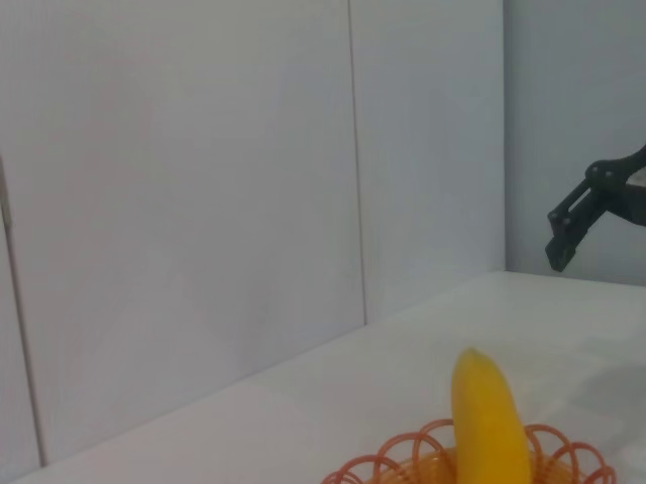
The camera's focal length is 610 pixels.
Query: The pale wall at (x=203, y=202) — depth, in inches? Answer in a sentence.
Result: The distance from the camera to the pale wall at (x=203, y=202) is 21.5 inches.
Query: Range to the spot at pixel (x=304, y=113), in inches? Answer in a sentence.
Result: The camera is separated from the spot at pixel (x=304, y=113) by 24.7 inches.
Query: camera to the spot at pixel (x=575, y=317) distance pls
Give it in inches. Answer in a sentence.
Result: The range from the camera to the spot at pixel (x=575, y=317) is 28.8 inches.
